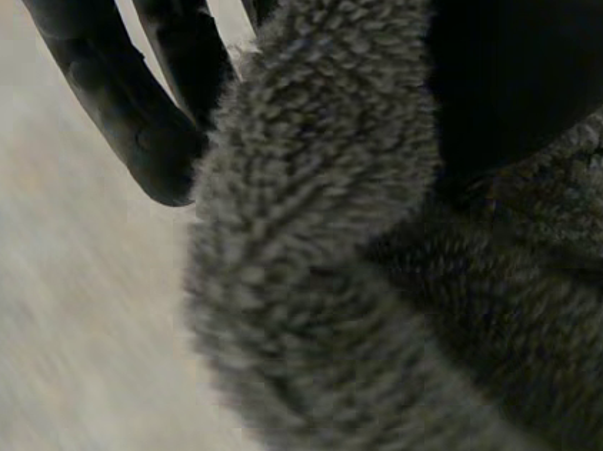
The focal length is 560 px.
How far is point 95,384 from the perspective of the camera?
627 millimetres

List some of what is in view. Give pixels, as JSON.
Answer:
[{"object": "towel", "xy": [447, 327]}]

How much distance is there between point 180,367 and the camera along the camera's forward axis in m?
0.63

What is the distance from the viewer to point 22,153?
0.60 metres

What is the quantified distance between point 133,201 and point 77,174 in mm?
64

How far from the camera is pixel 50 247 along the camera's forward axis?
611 mm

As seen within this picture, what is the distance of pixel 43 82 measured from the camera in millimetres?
596

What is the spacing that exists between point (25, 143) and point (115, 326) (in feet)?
0.71

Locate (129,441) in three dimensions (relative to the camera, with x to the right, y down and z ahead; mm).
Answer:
(-188, 238, 635)

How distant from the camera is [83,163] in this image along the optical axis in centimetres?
60.6

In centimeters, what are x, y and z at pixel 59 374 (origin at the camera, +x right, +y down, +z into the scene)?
(-26.0, 16.0, 62.3)

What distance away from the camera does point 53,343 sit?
2.034ft

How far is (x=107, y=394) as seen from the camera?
0.63m
